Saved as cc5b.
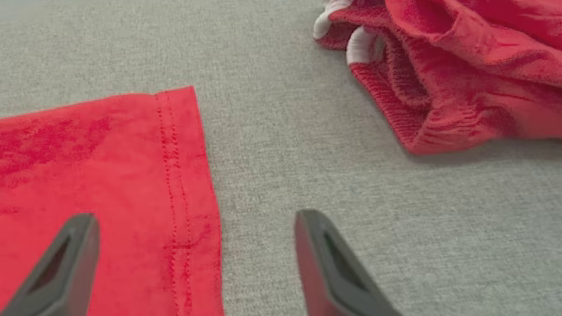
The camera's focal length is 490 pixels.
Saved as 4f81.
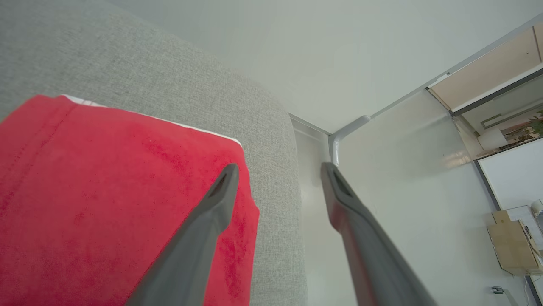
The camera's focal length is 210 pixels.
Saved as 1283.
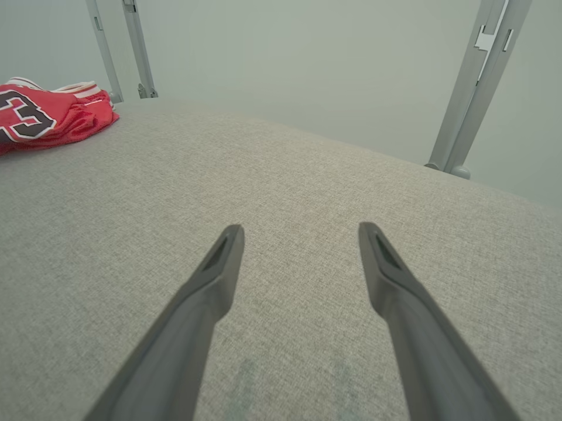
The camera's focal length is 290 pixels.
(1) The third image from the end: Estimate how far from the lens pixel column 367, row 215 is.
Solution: It's roughly 19.9 centimetres from the lens.
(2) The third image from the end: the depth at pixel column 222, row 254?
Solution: The camera is 18.0 centimetres from pixel column 222, row 254.
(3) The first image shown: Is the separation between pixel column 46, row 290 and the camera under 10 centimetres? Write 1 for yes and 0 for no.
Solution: 1
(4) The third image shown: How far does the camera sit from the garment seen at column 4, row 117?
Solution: 32.8 centimetres from the camera.
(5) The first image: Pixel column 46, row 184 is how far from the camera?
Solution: That's 18.6 centimetres.
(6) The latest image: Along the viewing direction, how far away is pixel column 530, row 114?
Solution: 50.1 centimetres or so.
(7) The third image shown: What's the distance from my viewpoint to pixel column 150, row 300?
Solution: 18.5 centimetres from the camera.
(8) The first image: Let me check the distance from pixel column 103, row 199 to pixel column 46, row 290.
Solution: About 11.0 centimetres apart.
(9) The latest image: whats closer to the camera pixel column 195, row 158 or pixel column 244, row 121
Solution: The nearer one is pixel column 195, row 158.
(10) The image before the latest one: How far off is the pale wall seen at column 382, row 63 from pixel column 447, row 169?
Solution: The distance is about 219.0 centimetres.
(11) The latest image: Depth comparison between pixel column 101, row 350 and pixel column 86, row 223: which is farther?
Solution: pixel column 86, row 223
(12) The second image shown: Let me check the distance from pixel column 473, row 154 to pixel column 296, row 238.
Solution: The distance is about 422.0 centimetres.
